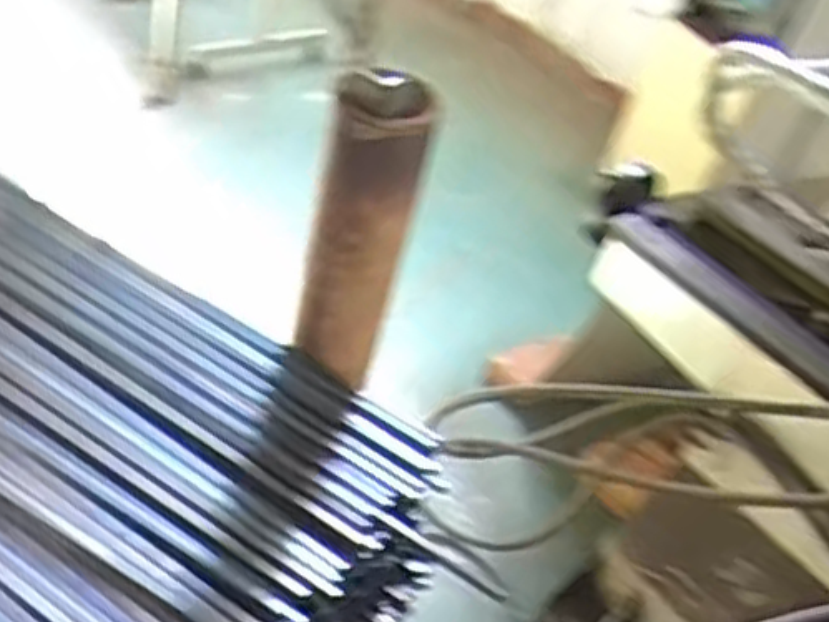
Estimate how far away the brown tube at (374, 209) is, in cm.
88.3
